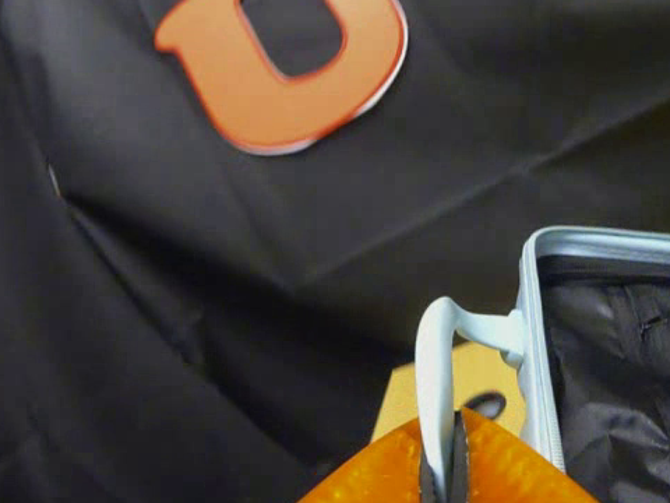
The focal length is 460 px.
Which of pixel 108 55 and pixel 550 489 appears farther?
pixel 108 55

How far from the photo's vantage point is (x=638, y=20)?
12.64 inches

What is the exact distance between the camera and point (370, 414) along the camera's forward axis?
63.5 centimetres

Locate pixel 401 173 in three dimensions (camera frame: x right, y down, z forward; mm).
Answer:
(71, -97, 481)

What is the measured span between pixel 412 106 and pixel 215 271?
35.6 centimetres

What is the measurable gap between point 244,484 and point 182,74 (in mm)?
652

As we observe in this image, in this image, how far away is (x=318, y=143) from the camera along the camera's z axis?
503 mm

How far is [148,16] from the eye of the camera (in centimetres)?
52.7

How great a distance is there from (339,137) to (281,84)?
10.4cm

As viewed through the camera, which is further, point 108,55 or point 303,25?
point 108,55

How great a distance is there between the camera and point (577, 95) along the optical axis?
38.1 cm

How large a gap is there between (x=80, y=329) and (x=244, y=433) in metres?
0.29

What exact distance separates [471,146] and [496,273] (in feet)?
0.55

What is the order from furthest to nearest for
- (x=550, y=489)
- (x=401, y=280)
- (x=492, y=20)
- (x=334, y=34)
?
(x=401, y=280) → (x=334, y=34) → (x=492, y=20) → (x=550, y=489)

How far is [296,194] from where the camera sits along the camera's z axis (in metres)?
0.54

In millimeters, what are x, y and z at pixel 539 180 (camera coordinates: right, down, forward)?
(214, -85, 431)

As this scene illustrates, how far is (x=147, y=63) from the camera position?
0.54 meters

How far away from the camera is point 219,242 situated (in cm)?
58.0

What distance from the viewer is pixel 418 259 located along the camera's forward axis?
512mm

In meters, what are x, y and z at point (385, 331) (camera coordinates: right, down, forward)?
(0.064, 0.120, 0.575)

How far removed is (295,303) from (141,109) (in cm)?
36.9

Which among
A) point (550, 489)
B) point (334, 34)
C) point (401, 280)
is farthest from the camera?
point (401, 280)

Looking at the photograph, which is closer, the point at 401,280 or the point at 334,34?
the point at 334,34
